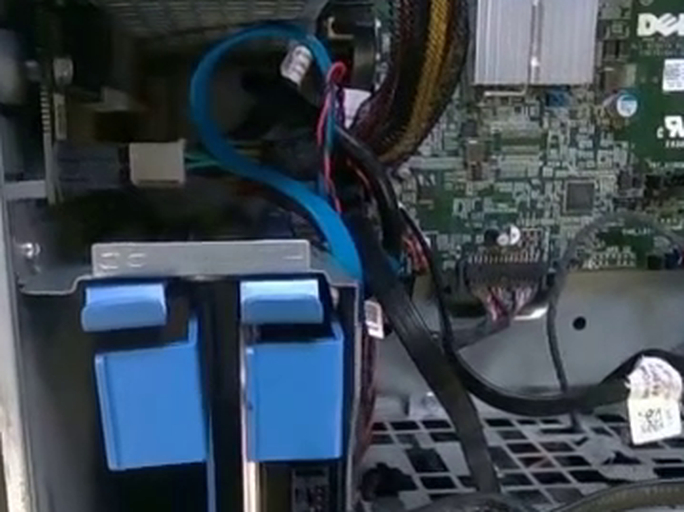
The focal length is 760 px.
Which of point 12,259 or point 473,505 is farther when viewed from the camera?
point 473,505

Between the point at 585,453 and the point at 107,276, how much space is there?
0.201 meters

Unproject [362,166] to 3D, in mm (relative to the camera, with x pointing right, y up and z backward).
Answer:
(5, 24, -209)

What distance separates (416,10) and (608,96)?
120 millimetres

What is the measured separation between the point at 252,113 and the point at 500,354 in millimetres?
157

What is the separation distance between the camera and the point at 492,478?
0.228 meters

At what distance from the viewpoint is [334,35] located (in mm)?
271

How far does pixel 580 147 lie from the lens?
0.298 metres

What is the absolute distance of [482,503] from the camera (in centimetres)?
22.2

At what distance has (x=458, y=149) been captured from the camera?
11.48 inches

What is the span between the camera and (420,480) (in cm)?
25.6

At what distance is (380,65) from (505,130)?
0.057 metres

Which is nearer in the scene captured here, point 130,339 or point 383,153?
point 130,339

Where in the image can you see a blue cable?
(271,177)

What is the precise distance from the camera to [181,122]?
0.718 ft

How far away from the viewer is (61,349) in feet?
0.544

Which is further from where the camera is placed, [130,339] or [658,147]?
[658,147]

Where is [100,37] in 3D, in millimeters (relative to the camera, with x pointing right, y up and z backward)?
(-56, 51, -173)
